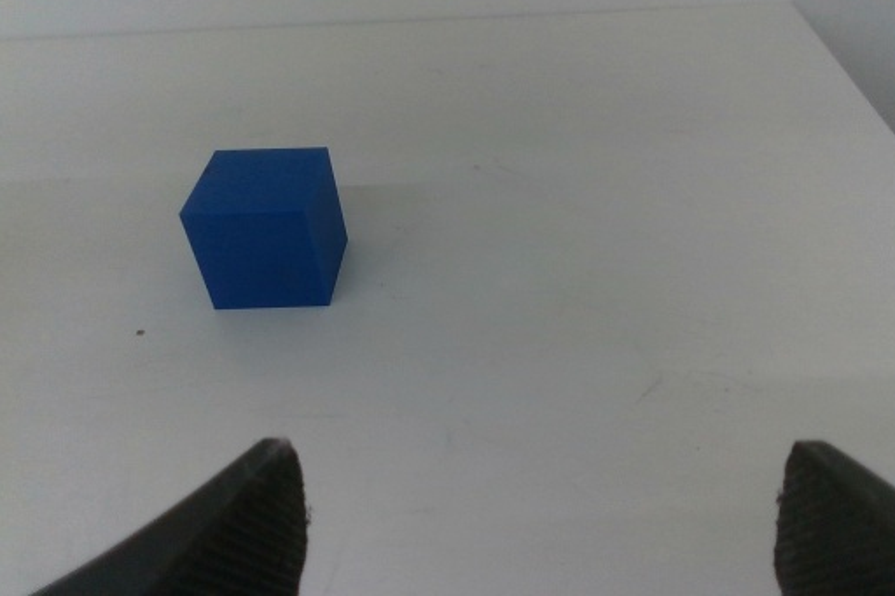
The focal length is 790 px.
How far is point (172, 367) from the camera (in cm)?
32.6
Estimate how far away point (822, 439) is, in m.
0.28
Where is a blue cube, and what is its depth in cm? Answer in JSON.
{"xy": [261, 228], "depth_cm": 32.1}
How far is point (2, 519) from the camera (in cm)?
27.3
